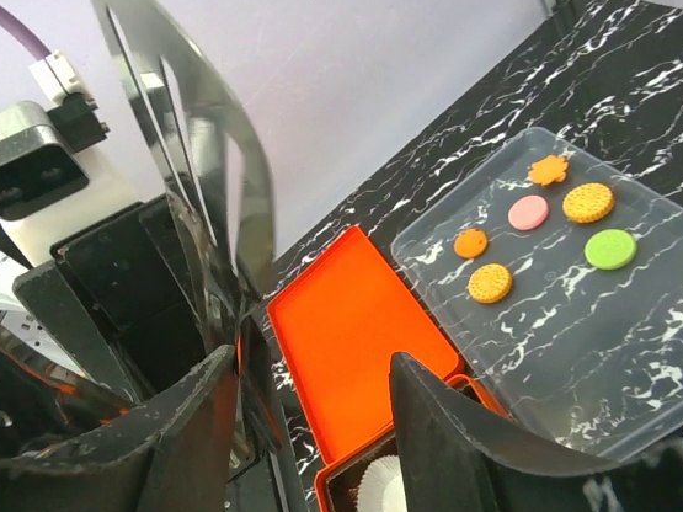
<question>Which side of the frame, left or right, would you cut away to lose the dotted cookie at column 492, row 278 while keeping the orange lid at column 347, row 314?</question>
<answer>right</answer>
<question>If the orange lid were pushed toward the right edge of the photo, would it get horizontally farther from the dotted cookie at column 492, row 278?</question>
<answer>no</answer>
